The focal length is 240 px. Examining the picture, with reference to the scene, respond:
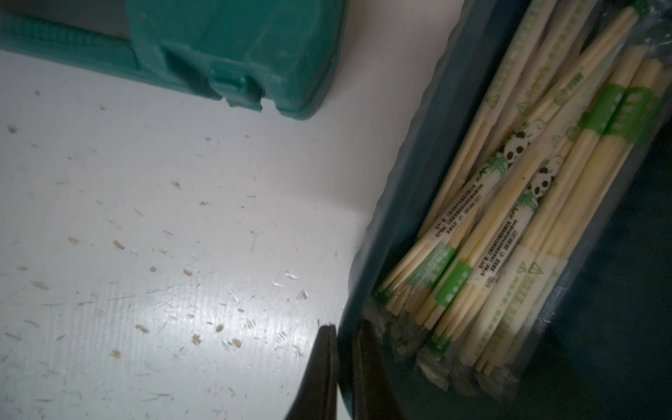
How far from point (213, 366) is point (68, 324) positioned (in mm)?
89

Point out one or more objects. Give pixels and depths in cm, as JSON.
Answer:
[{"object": "paired disposable chopsticks", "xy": [527, 218], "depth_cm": 14.2}]

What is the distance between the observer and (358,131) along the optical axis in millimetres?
143

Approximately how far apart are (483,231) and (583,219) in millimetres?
66

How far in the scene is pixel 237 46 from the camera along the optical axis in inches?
3.36

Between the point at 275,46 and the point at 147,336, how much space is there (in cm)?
17.6

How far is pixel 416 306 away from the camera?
5.83 inches

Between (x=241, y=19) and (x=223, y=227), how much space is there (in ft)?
0.334

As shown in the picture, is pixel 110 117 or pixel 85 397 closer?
pixel 110 117

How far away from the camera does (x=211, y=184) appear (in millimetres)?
140

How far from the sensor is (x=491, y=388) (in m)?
0.149

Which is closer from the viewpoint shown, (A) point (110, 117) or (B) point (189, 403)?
(A) point (110, 117)

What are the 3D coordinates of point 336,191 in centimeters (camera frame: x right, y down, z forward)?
(-0.2, -0.9, 14.7)

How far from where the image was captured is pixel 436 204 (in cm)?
14.2

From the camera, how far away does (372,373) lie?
7.0cm

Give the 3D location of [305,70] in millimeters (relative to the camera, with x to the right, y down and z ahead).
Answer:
(-14, -50, 92)

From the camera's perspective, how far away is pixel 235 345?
0.155 meters
